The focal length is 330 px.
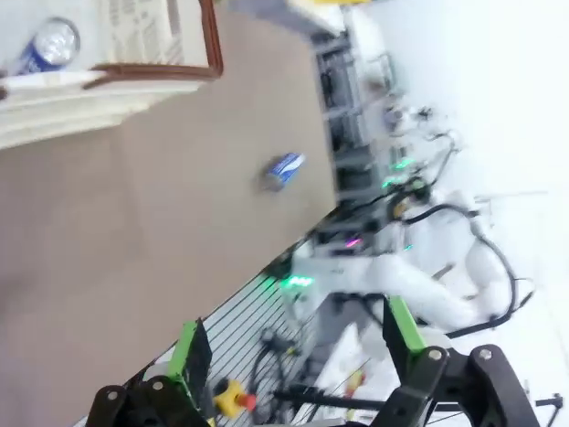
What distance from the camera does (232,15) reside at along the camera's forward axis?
0.679 meters

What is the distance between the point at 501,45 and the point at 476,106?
3.098ft

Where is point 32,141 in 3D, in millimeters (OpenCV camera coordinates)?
(-302, -87, 310)

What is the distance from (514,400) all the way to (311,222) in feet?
3.018

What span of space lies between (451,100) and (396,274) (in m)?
3.826

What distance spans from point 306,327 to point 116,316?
2.938ft

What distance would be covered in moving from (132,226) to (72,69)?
242 millimetres

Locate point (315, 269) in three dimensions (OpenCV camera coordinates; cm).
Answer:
(10.1, 18.2, 107.0)

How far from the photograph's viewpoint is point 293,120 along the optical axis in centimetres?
91.7

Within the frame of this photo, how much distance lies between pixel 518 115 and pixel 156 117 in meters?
4.524

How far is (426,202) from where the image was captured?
108.1 cm

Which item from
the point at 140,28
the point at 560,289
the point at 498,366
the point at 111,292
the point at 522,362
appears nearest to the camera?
the point at 498,366

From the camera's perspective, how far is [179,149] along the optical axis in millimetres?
541

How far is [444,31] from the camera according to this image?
352.1cm

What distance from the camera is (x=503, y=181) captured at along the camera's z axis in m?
3.783

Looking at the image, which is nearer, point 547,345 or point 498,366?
point 498,366

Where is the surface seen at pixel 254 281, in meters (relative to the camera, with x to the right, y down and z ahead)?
(-0.087, 0.196, 0.945)

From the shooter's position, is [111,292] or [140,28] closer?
[140,28]

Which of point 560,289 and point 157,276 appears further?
point 560,289

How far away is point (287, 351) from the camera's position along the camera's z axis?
40.81 inches

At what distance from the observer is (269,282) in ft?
3.344

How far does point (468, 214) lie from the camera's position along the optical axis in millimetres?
1022

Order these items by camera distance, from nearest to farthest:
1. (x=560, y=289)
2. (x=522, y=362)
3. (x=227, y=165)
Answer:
(x=227, y=165), (x=522, y=362), (x=560, y=289)
